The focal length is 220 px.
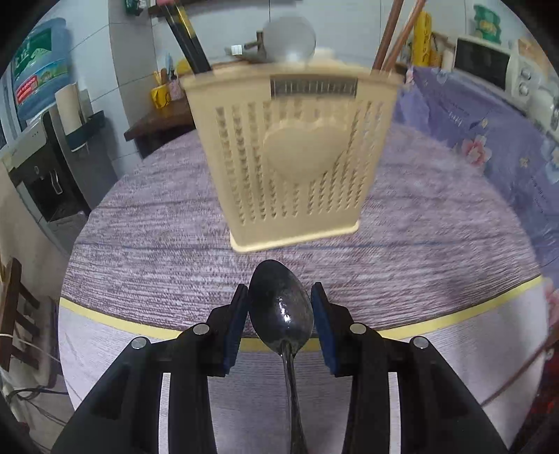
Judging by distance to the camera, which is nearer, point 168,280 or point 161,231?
point 168,280

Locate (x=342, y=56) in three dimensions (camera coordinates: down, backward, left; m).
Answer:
(-0.932, -0.800, -0.328)

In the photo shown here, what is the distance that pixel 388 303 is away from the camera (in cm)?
15.9

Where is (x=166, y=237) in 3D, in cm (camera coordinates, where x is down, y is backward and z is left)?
(0.4, -21.5, 12.7)

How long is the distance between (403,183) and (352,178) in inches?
6.38

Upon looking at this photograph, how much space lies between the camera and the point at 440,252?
0.189 meters

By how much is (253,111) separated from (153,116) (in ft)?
2.699

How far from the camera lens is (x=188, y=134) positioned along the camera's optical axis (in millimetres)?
411

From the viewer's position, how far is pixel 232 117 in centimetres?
10.6

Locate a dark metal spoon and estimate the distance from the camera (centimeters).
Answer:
[281, 307], 11.4 centimeters

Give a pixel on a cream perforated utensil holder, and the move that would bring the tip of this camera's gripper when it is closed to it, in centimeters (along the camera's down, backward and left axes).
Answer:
[293,156], offset (-8.5, -0.3, -0.9)

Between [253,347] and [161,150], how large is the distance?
40.8 cm

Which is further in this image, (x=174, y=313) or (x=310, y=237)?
(x=310, y=237)

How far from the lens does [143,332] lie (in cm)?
14.5

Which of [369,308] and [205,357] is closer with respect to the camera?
[205,357]

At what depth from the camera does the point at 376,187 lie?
0.261m

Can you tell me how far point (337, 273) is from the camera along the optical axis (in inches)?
7.18

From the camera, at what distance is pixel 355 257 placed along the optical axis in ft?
0.631

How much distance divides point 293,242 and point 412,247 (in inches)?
5.07
